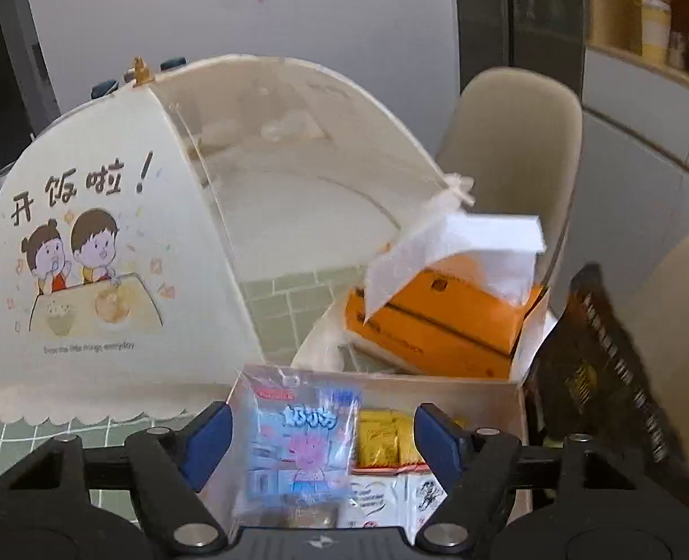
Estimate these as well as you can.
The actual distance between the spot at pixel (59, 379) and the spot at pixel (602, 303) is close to 44.6 centimeters.
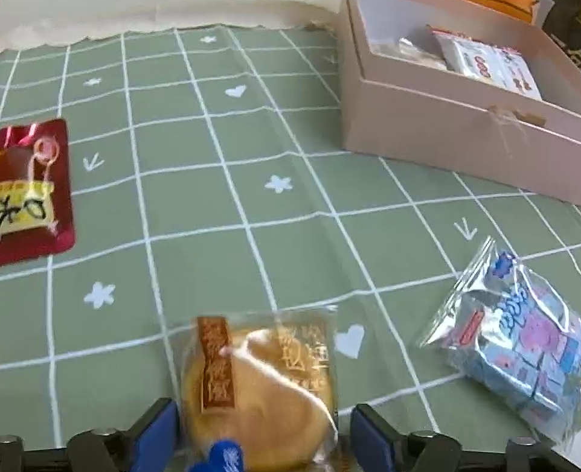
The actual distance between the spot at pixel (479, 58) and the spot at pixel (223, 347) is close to 30.8 centimeters.
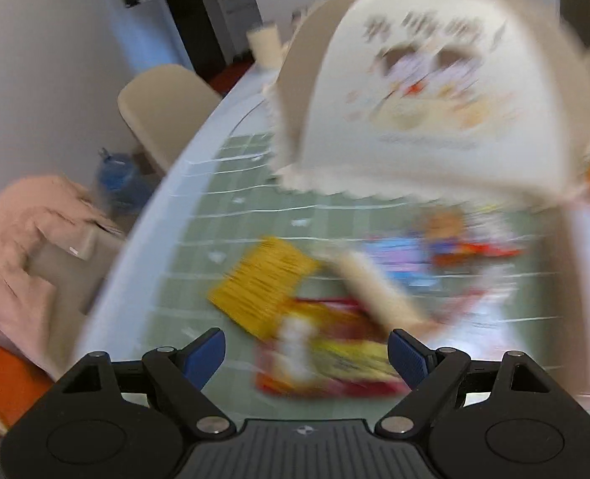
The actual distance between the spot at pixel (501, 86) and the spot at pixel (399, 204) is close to 19.5 centimeters.
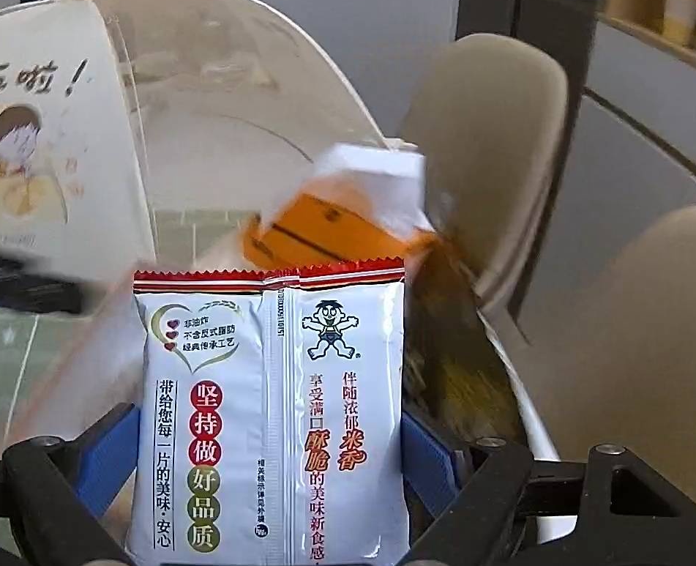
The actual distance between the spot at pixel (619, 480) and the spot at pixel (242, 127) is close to 68.1 centimeters.
